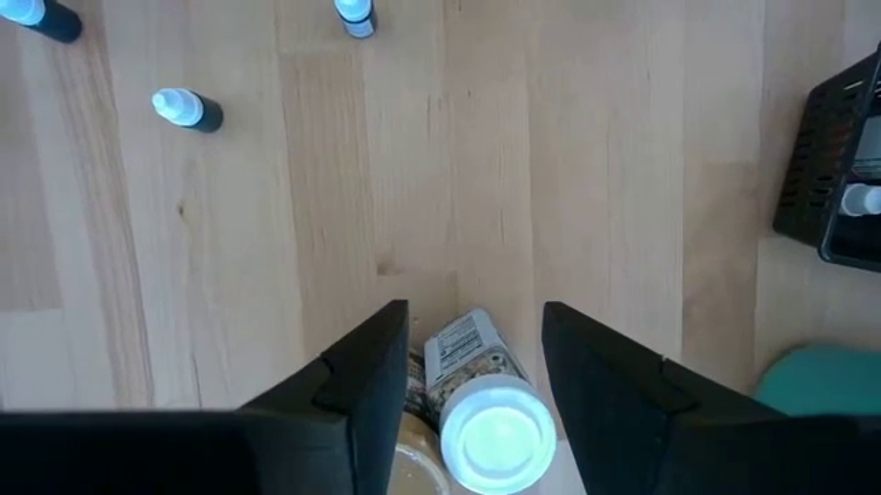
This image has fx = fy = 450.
Camera-frame coordinates of the white-lidded jar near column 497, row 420 (x right, y down, z forward), in centimeters? -> [2.2, 6.6, 16.9]
